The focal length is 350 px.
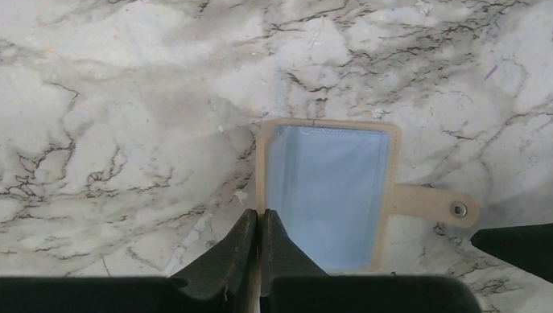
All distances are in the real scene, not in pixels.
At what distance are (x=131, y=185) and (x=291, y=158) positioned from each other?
97mm

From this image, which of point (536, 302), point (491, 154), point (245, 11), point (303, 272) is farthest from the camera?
point (536, 302)

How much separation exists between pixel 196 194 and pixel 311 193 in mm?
71

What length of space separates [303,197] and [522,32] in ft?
0.59

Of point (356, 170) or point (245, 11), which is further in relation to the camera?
point (356, 170)

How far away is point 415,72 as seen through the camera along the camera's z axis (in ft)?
0.73

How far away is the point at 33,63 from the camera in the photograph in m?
0.18

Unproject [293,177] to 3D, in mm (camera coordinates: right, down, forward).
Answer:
(10, 13, 215)

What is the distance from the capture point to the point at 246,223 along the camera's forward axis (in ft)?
0.40

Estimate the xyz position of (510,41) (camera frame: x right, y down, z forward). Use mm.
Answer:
(154, -75, 230)

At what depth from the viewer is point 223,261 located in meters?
0.09

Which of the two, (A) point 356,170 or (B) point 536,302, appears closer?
(A) point 356,170

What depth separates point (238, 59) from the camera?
0.20 meters

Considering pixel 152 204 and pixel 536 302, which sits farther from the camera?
pixel 536 302

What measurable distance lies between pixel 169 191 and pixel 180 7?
0.10m

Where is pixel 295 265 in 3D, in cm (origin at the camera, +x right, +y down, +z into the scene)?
(0.5, 2.7, 8.4)

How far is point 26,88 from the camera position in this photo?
0.18 m

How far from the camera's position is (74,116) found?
192 mm

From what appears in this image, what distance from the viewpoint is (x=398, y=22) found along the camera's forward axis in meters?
0.21

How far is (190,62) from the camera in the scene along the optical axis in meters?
0.20

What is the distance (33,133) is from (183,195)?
87 millimetres

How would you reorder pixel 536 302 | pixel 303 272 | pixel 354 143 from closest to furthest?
pixel 303 272 < pixel 354 143 < pixel 536 302
